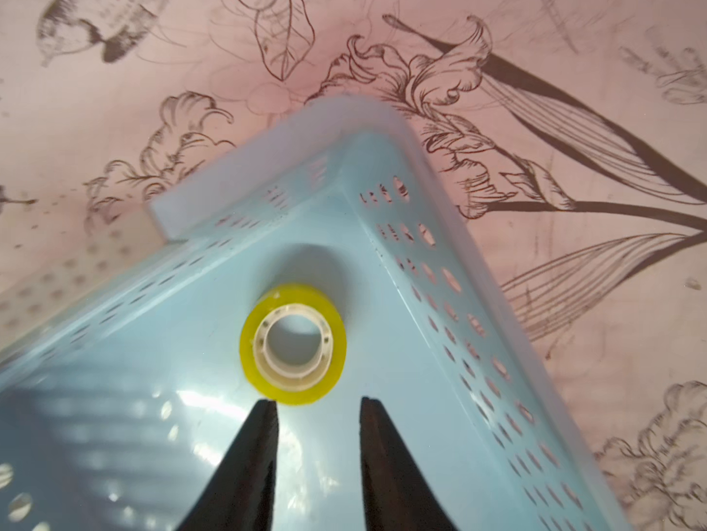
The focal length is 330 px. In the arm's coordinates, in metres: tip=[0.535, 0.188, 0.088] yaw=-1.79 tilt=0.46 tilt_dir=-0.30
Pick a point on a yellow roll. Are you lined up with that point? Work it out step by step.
Yellow roll: at (289, 383)
Going straight down, the gripper lands at: (315, 348)
Error right in the image ~ -0.011 m
Error up in the image ~ -0.013 m
Image right, in the arm's axes = (cos(yaw), sin(yaw)) = (cos(-1.79), sin(-1.79)) = (-0.217, -0.976)
Image up, in the arm's axes = (-sin(yaw), cos(yaw)) = (0.976, -0.217)
Move = error right * image right + error up * image up = -0.011 * (-0.217, -0.976) + (-0.013) * (0.976, -0.217) = (-0.010, 0.014) m
New position = tip + move = (0.535, 0.188) + (-0.010, 0.014) = (0.525, 0.202) m
Distance to move = sqrt((-0.010)**2 + 0.014**2) = 0.017 m
Lined up (within 0.02 m)? 0.017 < 0.02, so yes
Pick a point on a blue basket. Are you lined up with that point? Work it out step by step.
Blue basket: at (111, 420)
Going straight down, the gripper lands at: (315, 348)
Error right in the image ~ -0.102 m
Error up in the image ~ -0.036 m
Image right, in the arm's axes = (cos(yaw), sin(yaw)) = (cos(-1.79), sin(-1.79)) = (-0.217, -0.976)
Image up, in the arm's axes = (-sin(yaw), cos(yaw)) = (0.976, -0.217)
Move = error right * image right + error up * image up = -0.102 * (-0.217, -0.976) + (-0.036) * (0.976, -0.217) = (-0.013, 0.107) m
New position = tip + move = (0.535, 0.188) + (-0.013, 0.107) = (0.522, 0.295) m
Distance to move = sqrt((-0.013)**2 + 0.107**2) = 0.108 m
Lined up (within 0.02 m)? 0.108 >= 0.02, so no
